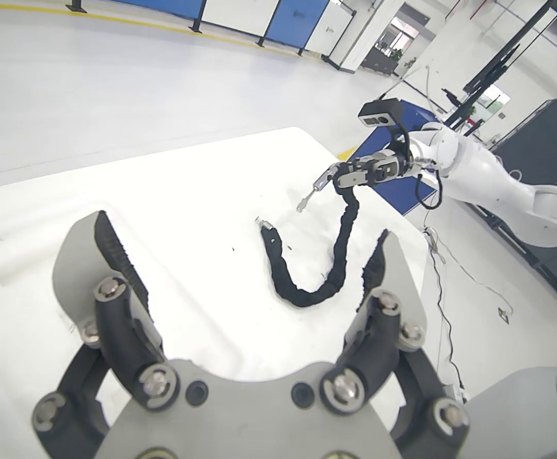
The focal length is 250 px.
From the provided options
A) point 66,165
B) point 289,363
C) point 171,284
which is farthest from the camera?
point 66,165

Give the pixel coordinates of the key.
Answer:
[308, 198]

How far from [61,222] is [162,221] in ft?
0.44

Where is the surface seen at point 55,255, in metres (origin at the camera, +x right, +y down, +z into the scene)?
(-0.228, 0.028, 0.225)

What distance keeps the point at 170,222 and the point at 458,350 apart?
1.96 m

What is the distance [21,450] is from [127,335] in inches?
7.49

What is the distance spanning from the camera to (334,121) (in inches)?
131.51

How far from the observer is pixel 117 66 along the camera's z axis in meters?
1.55

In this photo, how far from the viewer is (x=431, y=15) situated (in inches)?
202.82

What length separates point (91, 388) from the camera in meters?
0.07

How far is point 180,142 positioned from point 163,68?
0.97 m

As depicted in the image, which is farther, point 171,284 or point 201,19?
point 201,19

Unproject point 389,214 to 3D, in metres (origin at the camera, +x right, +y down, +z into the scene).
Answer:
(0.339, -0.047, 0.799)

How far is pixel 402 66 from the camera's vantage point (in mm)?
5863

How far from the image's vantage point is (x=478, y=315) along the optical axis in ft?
6.64

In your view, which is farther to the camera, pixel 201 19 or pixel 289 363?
pixel 201 19

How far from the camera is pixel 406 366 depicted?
83 mm

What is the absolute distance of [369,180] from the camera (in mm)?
455
